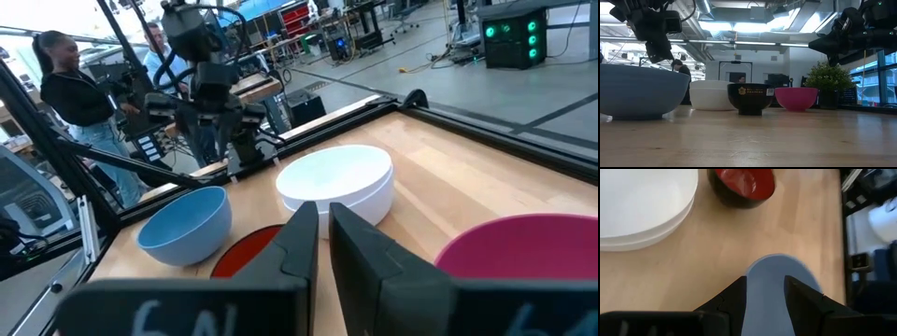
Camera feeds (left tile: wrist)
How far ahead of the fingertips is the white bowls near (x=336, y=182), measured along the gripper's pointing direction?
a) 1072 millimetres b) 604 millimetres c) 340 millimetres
c)
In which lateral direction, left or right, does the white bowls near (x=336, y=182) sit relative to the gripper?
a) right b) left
a)
